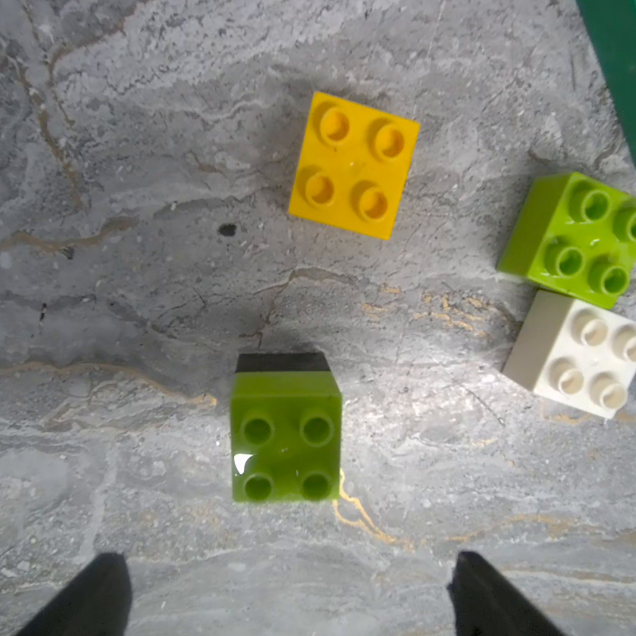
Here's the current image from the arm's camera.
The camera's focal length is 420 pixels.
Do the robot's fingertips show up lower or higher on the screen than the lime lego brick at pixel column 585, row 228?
lower

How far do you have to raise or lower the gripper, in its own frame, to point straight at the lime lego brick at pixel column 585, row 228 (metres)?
up by 0.061 m

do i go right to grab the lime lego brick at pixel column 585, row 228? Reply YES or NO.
YES

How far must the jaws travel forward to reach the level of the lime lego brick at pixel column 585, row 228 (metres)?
0.068 m

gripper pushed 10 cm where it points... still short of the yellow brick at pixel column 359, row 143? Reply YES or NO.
NO

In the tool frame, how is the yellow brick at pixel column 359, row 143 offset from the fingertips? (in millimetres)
right by 19 mm / up by 83 mm / forward by 68 mm

